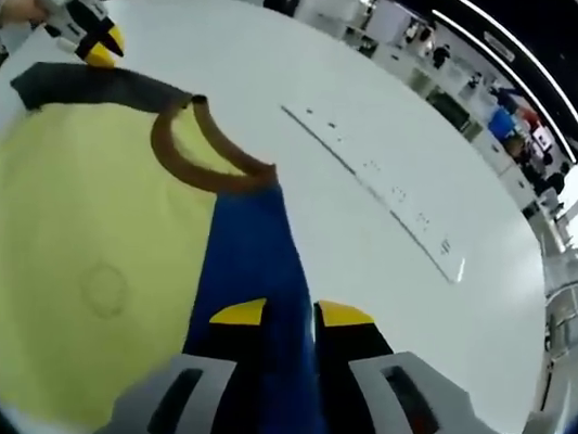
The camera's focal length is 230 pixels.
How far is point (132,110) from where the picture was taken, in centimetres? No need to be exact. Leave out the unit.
18
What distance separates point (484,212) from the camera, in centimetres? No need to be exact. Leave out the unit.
32
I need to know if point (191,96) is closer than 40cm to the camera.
yep
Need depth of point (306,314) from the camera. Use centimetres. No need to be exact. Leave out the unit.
13
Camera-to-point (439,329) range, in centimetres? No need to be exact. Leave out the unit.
16
